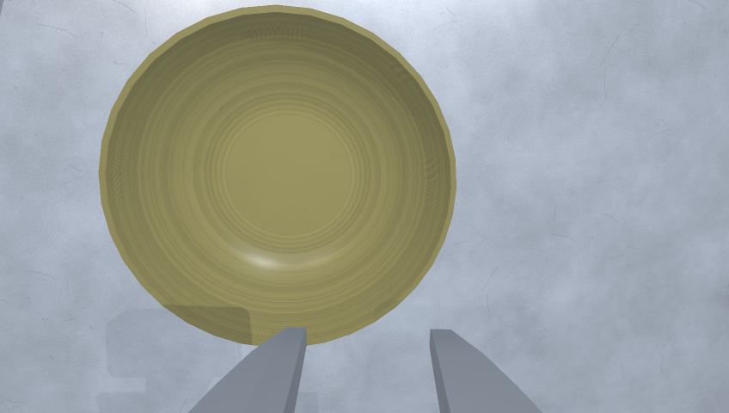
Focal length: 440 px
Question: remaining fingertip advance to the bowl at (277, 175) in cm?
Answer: About 16.8 cm

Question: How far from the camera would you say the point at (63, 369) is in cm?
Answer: About 28.7 cm

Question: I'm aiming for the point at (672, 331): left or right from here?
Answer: Right

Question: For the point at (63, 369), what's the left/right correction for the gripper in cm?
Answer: Left by 19.8 cm

